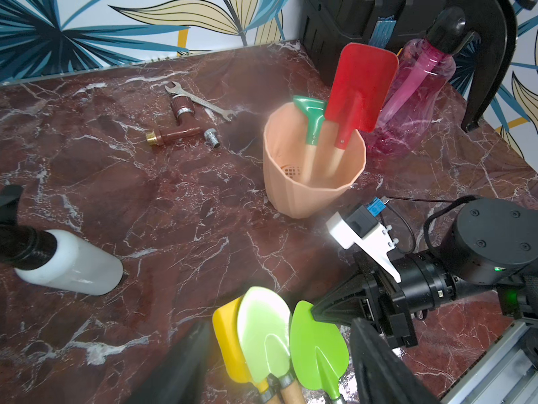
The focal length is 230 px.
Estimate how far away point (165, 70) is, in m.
0.47
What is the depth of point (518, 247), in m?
0.18
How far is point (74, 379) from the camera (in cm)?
25.3
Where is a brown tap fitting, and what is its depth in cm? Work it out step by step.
Position in the image: (188, 125)
Endpoints: (182, 137), (184, 95)
Apparent size = √((184 - 182)² + (137 - 95)²) = 42 px
Real size ≈ 7.0 cm
Distance from the camera = focal length · real size / apparent size = 230 · 7.0 / 42 = 38.3 cm
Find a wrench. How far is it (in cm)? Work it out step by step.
Position in the image: (224, 114)
Endpoints: (173, 87), (233, 116)
Apparent size = √((233 - 173)² + (116 - 87)²) = 67 px
Real size ≈ 13.0 cm
Distance from the camera = focal length · real size / apparent size = 230 · 13.0 / 67 = 44.6 cm
